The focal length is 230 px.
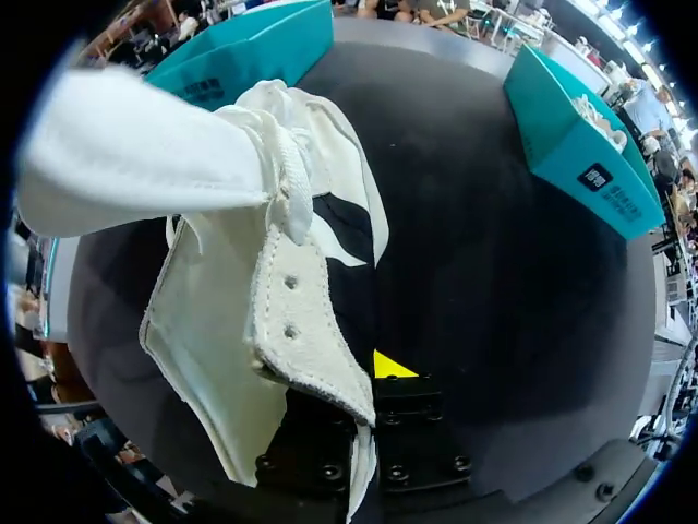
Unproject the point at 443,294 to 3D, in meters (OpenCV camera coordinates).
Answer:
(0.080, 0.026, 0.223)

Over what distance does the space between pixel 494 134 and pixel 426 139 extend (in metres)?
0.13

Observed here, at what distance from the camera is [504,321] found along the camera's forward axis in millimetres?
217

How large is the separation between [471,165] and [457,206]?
76 mm

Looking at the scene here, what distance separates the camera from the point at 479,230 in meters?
0.24

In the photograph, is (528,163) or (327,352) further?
(528,163)

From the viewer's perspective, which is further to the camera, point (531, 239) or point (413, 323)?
point (531, 239)

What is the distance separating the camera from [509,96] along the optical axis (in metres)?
0.30

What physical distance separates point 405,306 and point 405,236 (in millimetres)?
72

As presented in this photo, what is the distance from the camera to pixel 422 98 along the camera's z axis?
291 mm

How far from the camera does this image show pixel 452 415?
0.637 feet

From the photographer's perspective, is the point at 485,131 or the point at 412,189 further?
the point at 485,131

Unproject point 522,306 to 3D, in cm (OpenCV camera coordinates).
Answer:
(18.6, 4.4, 22.1)

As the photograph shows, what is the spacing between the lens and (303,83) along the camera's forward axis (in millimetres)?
299

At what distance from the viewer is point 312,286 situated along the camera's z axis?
73mm

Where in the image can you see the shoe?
(218,251)

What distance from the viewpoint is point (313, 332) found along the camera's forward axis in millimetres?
65

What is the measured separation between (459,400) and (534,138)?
1.256ft
